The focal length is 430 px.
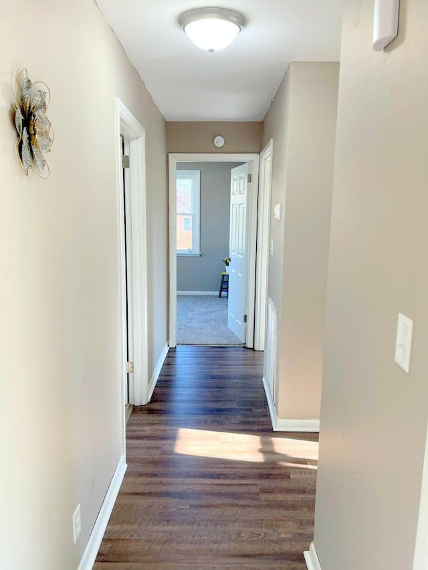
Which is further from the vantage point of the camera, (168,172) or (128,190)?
(168,172)

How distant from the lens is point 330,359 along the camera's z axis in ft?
5.28

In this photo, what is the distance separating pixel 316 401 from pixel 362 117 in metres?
2.19

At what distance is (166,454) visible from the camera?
2.69 meters

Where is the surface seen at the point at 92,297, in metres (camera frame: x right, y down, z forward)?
(-0.52, 0.05, 1.86)

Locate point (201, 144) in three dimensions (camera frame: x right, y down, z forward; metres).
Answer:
(-0.13, -1.45, 4.46)

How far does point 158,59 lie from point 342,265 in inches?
73.5

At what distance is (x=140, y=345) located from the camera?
3236 mm

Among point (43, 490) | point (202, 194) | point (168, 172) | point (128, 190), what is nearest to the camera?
point (43, 490)

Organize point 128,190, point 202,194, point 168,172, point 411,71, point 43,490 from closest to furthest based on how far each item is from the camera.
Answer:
point 411,71 → point 43,490 → point 128,190 → point 168,172 → point 202,194

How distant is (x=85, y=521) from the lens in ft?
5.91

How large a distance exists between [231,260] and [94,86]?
11.9ft

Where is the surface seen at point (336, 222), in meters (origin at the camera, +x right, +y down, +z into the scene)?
(0.44, -0.22, 1.55)

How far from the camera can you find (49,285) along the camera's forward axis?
137 centimetres

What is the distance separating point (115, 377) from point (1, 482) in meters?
1.27

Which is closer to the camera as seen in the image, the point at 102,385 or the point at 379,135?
the point at 379,135

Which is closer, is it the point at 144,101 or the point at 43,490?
the point at 43,490

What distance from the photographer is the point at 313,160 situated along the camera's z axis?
272 centimetres

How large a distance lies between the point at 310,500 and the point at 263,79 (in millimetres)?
2656

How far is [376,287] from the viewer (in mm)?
1139

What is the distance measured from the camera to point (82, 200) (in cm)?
171

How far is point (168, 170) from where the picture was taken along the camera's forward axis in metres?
4.50

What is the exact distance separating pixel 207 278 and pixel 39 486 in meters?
6.47
